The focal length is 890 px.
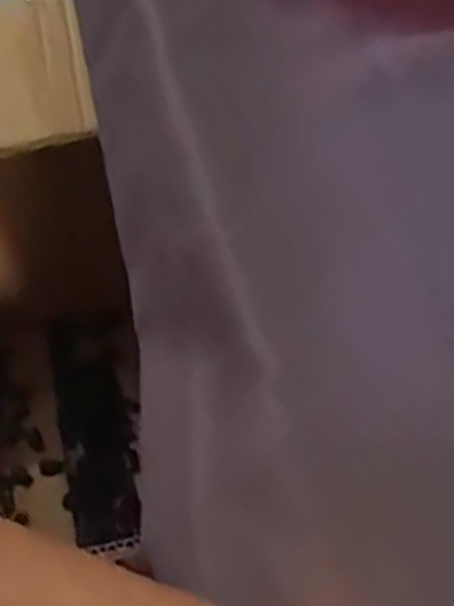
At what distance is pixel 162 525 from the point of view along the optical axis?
351 millimetres

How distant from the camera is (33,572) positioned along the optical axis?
0.266 meters

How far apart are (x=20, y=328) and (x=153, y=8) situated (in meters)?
0.517

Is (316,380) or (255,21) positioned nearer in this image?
(316,380)

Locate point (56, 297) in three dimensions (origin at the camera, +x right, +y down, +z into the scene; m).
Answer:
(-0.173, -0.005, 0.894)

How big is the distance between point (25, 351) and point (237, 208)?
2.005ft

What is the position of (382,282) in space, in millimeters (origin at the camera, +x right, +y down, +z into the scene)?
(60, -8, 346)

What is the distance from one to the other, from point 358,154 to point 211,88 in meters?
0.077

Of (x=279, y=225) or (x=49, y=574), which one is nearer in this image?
(x=49, y=574)

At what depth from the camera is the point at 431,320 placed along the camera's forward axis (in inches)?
13.44

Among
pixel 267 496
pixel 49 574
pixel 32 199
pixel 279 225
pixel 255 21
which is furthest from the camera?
pixel 32 199

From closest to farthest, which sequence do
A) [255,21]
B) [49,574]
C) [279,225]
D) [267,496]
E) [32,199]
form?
[49,574] < [267,496] < [279,225] < [255,21] < [32,199]

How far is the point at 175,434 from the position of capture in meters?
0.365

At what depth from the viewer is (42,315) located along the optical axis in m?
0.905

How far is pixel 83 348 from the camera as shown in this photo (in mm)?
958

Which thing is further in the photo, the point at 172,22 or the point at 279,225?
the point at 172,22

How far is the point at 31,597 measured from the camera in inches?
10.21

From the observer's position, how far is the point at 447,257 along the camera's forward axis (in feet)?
1.149

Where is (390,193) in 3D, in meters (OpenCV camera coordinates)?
(0.066, -0.044, 0.361)

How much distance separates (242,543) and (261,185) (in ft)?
0.472

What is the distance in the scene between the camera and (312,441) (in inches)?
12.93

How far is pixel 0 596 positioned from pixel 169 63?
26.3 centimetres

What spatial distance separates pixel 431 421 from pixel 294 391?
5.1 centimetres
